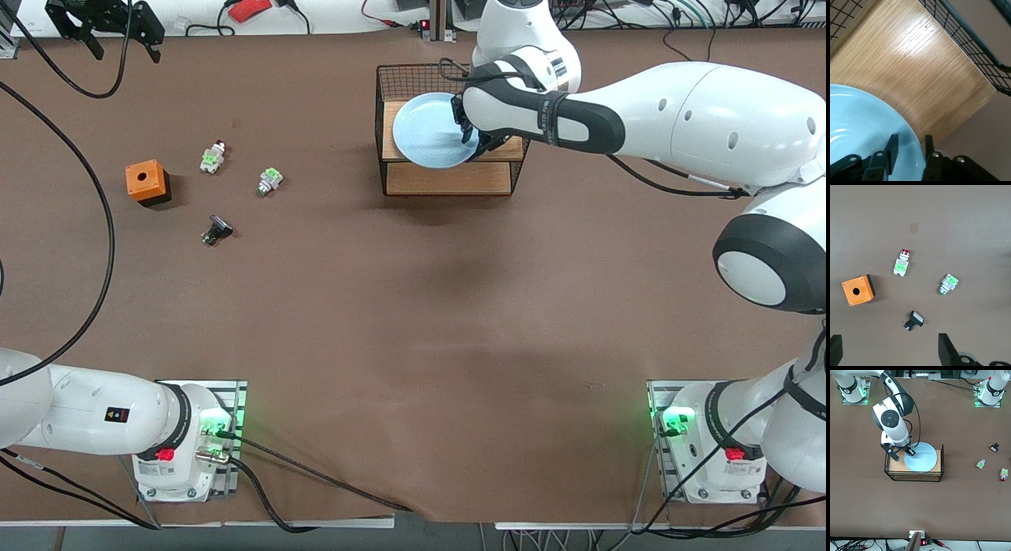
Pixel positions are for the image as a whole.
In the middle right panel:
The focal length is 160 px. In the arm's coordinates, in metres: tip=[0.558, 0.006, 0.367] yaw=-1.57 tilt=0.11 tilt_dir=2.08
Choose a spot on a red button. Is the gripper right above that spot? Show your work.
Red button: pixel (902, 263)
Going straight down, the gripper lands at: (909, 278)
Offset right in the image ≈ -0.019 m
Offset up in the image ≈ 0.051 m
Image right, in the arm's axes = (cos(yaw), sin(yaw)) = (cos(-1.57), sin(-1.57)) = (0.001, -1.000)
Image up, in the arm's axes = (-sin(yaw), cos(yaw)) = (1.000, 0.001)
Move = offset right · image right + offset up · image up = -0.019 · (0.001, -1.000) + 0.051 · (1.000, 0.001) = (0.051, 0.019) m
Goal = tip + move = (0.558, 0.006) + (0.051, 0.019) = (0.609, 0.025) m
Length of the move = √(0.051² + 0.019²) = 0.054 m
Lined up (within 0.02 m)? 0.054 ≥ 0.02, so no
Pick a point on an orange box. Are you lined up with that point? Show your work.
Orange box: pixel (858, 290)
Going straight down, the gripper lands at: (909, 278)
Offset right in the image ≈ -0.151 m
Offset up in the image ≈ -0.027 m
Image right, in the arm's axes = (cos(yaw), sin(yaw)) = (cos(-1.57), sin(-1.57)) = (0.001, -1.000)
Image up, in the arm's axes = (-sin(yaw), cos(yaw)) = (1.000, 0.001)
Move = offset right · image right + offset up · image up = -0.151 · (0.001, -1.000) + (-0.027) · (1.000, 0.001) = (-0.027, 0.151) m
Goal = tip + move = (0.558, 0.006) + (-0.027, 0.151) = (0.531, 0.157) m
Length of the move = √((-0.027)² + 0.151²) = 0.153 m
Lined up (within 0.02 m)? 0.153 ≥ 0.02, so no
